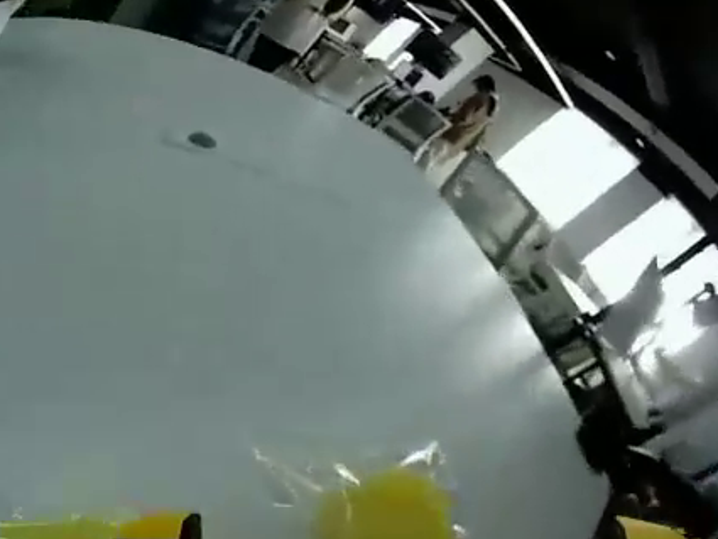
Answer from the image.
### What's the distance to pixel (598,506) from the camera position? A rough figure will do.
39cm.

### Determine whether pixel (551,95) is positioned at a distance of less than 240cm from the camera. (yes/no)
no

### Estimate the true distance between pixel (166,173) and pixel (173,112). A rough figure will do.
Somewhere around 15cm.

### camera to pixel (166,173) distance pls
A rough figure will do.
Depth: 31cm.

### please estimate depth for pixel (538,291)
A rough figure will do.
Its depth is about 183cm.

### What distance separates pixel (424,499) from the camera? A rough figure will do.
About 18cm from the camera.

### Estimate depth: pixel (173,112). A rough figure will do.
39cm or so.

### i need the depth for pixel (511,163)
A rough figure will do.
About 391cm.

